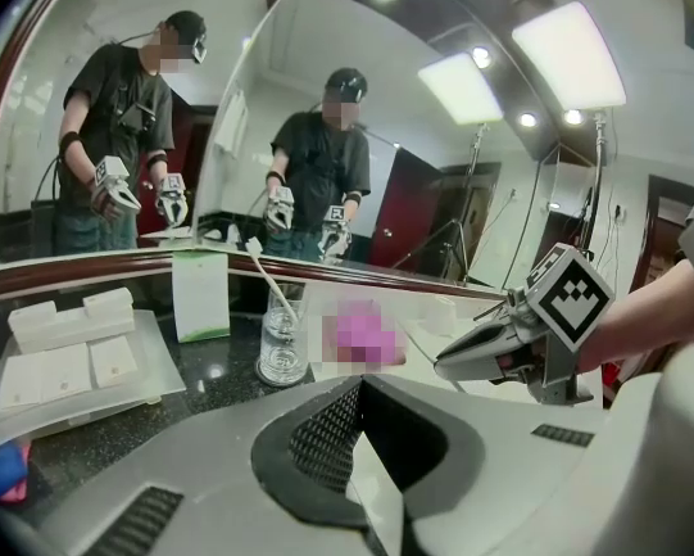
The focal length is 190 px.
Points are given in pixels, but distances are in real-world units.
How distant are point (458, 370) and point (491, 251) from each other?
63.28 inches

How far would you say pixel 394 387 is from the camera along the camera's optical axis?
0.295 ft

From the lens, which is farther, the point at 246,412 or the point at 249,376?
the point at 249,376

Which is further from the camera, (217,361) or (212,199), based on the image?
(212,199)

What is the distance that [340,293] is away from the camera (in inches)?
18.24

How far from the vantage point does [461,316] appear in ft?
2.256

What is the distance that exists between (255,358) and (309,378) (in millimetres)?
95

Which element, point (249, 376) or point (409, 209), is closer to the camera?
point (249, 376)

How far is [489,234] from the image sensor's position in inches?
53.91

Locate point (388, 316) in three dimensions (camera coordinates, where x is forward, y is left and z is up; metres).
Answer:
(0.544, -0.118, -0.112)

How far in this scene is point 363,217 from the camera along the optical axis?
1848mm

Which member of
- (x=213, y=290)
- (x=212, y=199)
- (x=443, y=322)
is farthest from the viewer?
(x=212, y=199)

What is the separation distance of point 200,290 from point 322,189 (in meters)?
0.823

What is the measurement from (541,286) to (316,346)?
1.186 feet

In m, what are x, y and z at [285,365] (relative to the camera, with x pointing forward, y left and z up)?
(0.256, 0.088, -0.123)

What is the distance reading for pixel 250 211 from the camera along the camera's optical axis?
60.65 inches

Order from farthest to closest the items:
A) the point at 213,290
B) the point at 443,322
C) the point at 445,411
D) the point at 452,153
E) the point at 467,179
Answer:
the point at 452,153 > the point at 467,179 > the point at 443,322 > the point at 213,290 > the point at 445,411

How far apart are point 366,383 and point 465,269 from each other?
93.8cm

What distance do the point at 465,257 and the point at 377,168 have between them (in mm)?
1362

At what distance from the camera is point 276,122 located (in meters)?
1.346

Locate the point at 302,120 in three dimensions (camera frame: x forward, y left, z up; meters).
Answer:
(0.820, 0.241, 0.804)

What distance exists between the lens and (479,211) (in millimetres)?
1479

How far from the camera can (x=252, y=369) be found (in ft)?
0.896
